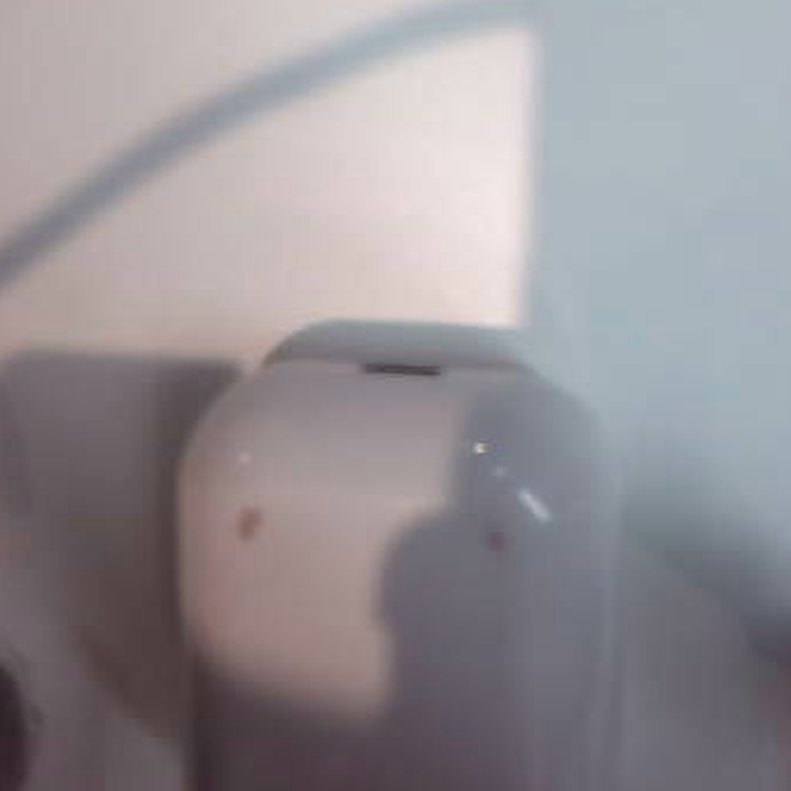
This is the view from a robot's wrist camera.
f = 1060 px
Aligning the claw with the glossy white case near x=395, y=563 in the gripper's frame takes 0.1 inches to the left and 0.3 inches up.
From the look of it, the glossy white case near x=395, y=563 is 3.8 inches from the camera.
